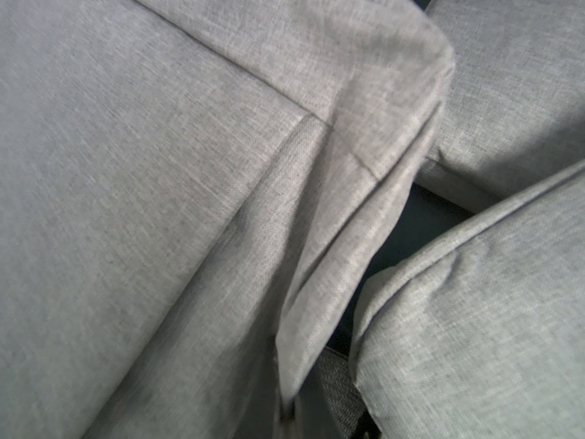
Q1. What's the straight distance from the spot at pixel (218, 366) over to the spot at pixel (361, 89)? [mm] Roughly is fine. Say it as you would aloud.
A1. One hundred thirteen millimetres

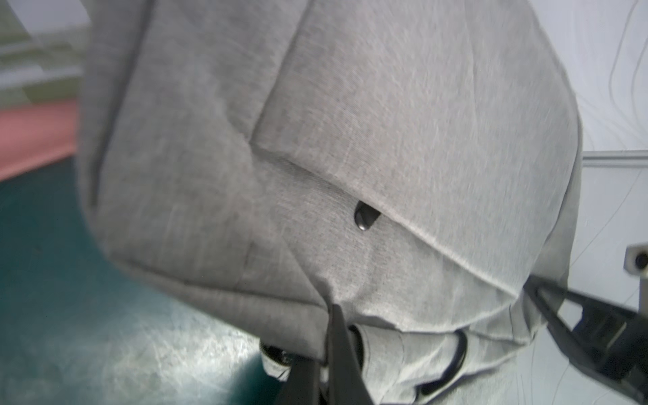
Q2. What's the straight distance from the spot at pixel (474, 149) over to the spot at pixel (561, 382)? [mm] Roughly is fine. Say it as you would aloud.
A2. Seven hundred ninety-seven millimetres

